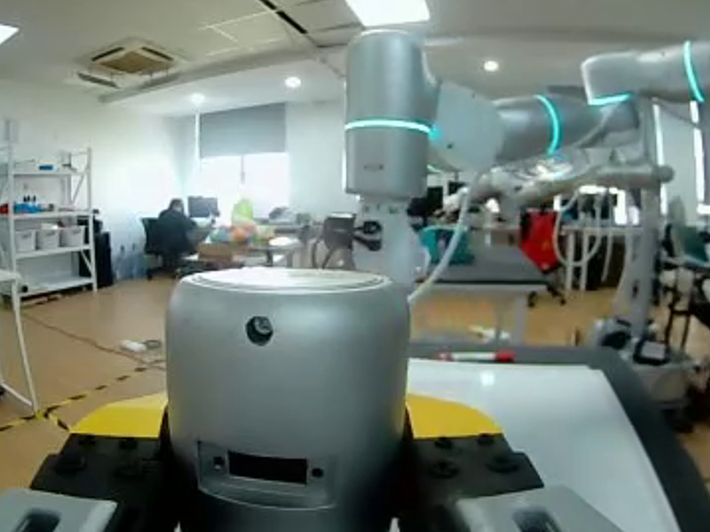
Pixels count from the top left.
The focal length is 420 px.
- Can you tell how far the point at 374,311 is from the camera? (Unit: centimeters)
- 8.1 cm
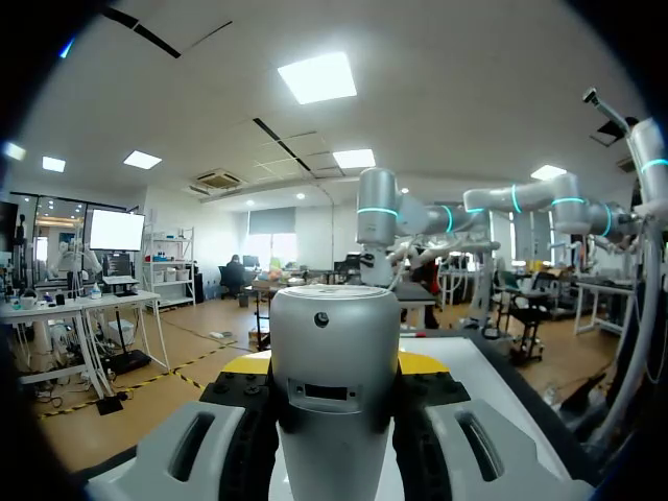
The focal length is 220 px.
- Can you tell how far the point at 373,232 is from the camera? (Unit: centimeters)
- 49.7 cm
